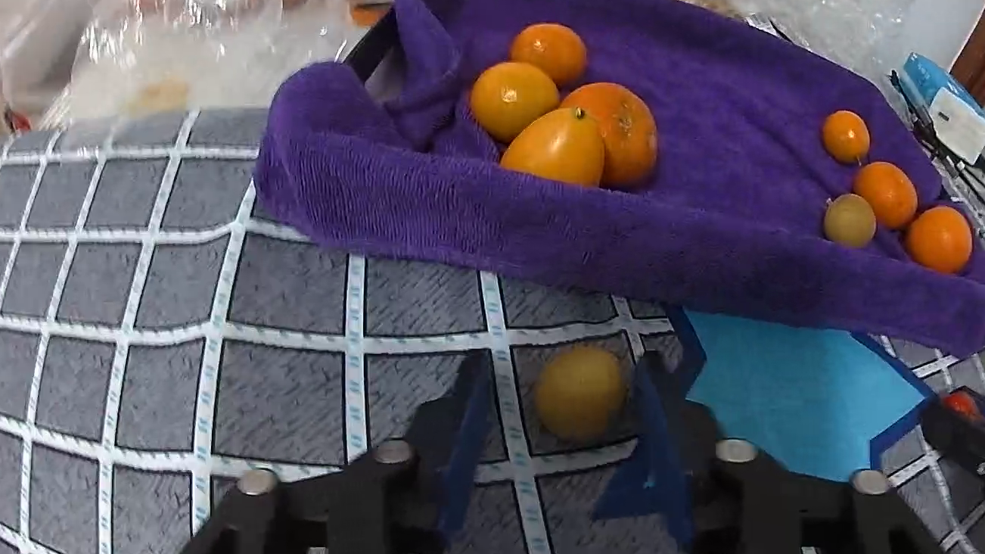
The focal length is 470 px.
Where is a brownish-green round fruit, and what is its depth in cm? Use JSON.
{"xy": [849, 222], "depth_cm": 18.1}
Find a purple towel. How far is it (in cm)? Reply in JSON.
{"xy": [723, 233], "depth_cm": 13.2}
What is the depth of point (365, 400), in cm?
11.2
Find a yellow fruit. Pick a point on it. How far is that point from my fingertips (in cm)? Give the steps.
Where the fingertips would meet: pixel (562, 365), depth ≈ 13.1 cm
Yellow fruit: pixel (580, 383), depth ≈ 11.1 cm
Ahead = object depth − fingertip depth = 11.1 − 13.1 = -2.0 cm
Right of the fingertips ≈ 0.5 cm
Down from the fingertips ≈ 0.0 cm
Straight-line distance = √(ahead² + right² + down²) = √((-2.0)² + 0.5² + 0.0²) = 2.1 cm
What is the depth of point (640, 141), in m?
0.161
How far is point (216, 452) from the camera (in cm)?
8.6
